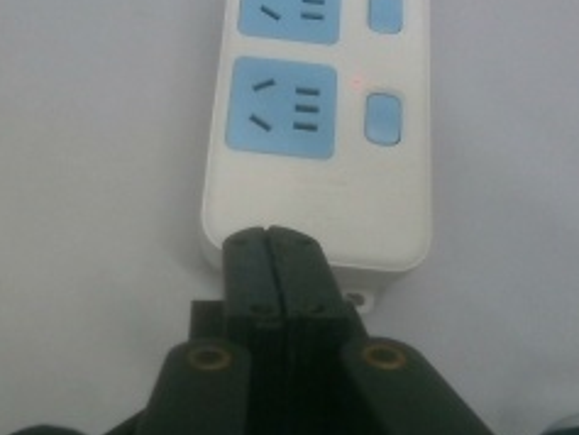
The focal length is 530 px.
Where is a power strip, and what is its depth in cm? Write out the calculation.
Position in the image: (318, 169)
Opposite edges: (211, 125), (428, 125)
Size in the image = 428 − 211 = 217 px
Physical size ≈ 7.0 cm
Depth = focal length × physical size / size in the image = 530 × 7.0 / 217 = 17.1 cm
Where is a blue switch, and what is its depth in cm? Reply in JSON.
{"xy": [382, 118], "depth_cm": 17.0}
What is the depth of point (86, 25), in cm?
20.9
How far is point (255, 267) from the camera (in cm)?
9.7
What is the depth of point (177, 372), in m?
0.070
